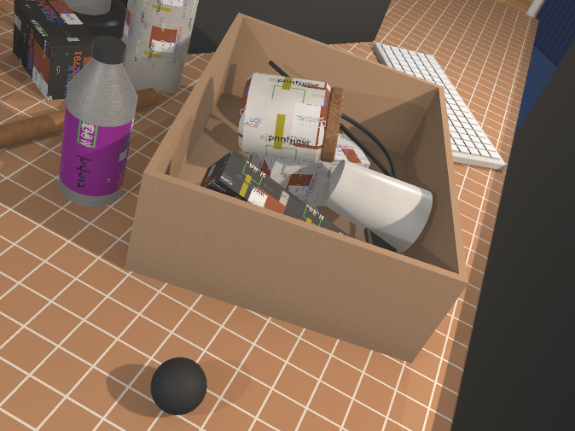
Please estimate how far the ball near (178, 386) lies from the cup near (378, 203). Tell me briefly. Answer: They're about 11.8 inches apart.
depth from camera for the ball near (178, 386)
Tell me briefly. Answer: The depth is 18.8 inches.
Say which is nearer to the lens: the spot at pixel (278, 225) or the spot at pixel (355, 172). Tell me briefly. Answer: Closer: the spot at pixel (278, 225)
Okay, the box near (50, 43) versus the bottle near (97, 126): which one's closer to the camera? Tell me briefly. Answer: The bottle is in front.
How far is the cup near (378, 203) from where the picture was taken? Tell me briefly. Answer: 26.3 inches from the camera.
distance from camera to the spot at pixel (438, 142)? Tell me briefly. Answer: 30.2 inches.
